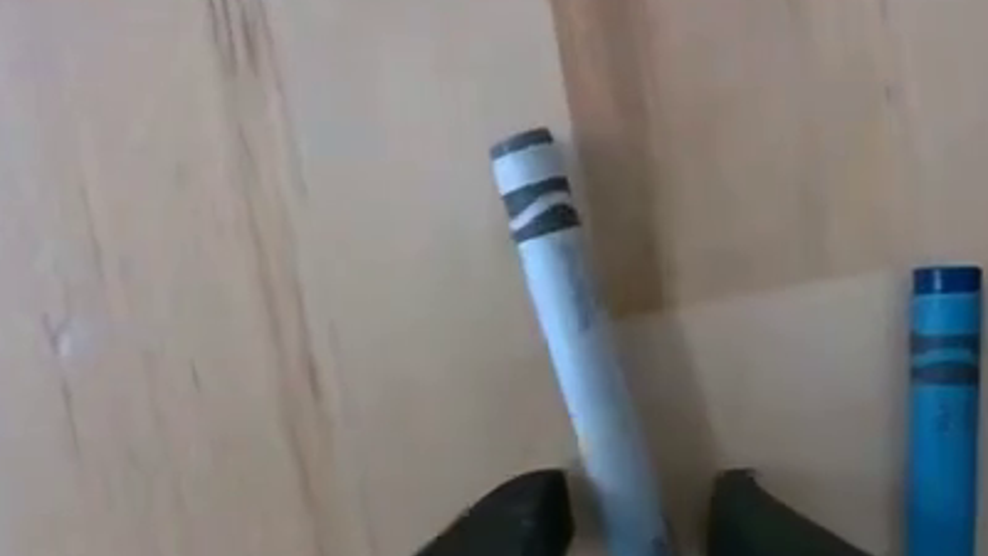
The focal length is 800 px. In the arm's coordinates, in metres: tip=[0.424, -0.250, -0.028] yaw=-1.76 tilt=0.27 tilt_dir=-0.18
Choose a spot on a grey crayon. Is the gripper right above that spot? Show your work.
Grey crayon: at (594, 406)
Going straight down, the gripper lands at: (627, 514)
Offset right in the picture ≈ -0.006 m
Offset up in the picture ≈ 0.018 m
Picture right, in the arm's axes = (cos(yaw), sin(yaw)) = (cos(-1.76), sin(-1.76)) = (-0.188, -0.982)
Picture up, in the arm's axes = (-sin(yaw), cos(yaw)) = (0.982, -0.188)
Move = offset right · picture right + offset up · picture up = -0.006 · (-0.188, -0.982) + 0.018 · (0.982, -0.188) = (0.019, 0.003) m
New position = tip + move = (0.424, -0.250) + (0.019, 0.003) = (0.443, -0.247) m
Length of the move = √(0.019² + 0.003²) = 0.019 m
Lined up (within 0.02 m)? 0.019 < 0.02, so yes
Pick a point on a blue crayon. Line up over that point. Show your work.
Blue crayon: at (944, 428)
Going straight down, the gripper lands at: (627, 514)
Offset right in the picture ≈ 0.031 m
Offset up in the picture ≈ 0.016 m
Picture right, in the arm's axes = (cos(yaw), sin(yaw)) = (cos(-1.76), sin(-1.76)) = (-0.188, -0.982)
Picture up, in the arm's axes = (-sin(yaw), cos(yaw)) = (0.982, -0.188)
Move = offset right · picture right + offset up · picture up = 0.031 · (-0.188, -0.982) + 0.016 · (0.982, -0.188) = (0.010, -0.033) m
New position = tip + move = (0.424, -0.250) + (0.010, -0.033) = (0.434, -0.283) m
Length of the move = √(0.010² + (-0.033)²) = 0.034 m
Already lined up (within 0.02 m)? 0.034 ≥ 0.02, so no
